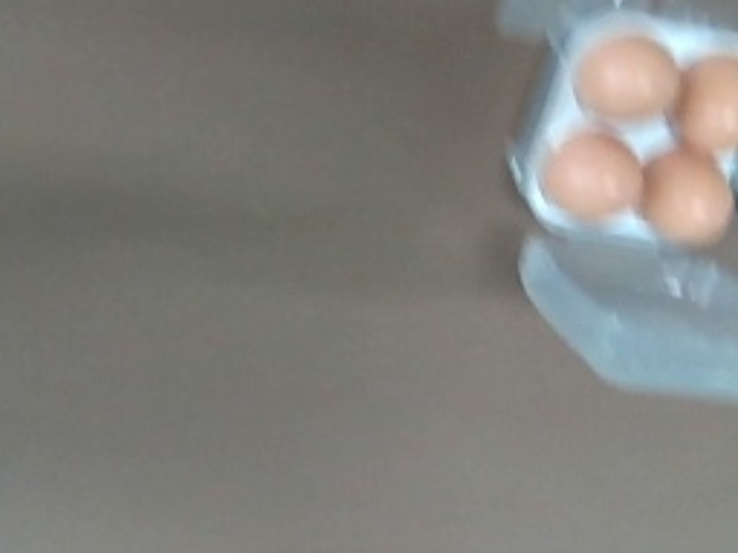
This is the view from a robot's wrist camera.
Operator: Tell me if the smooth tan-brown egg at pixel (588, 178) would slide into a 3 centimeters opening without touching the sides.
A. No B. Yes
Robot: A.
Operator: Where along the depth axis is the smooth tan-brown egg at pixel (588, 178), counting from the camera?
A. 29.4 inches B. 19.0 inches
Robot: B.
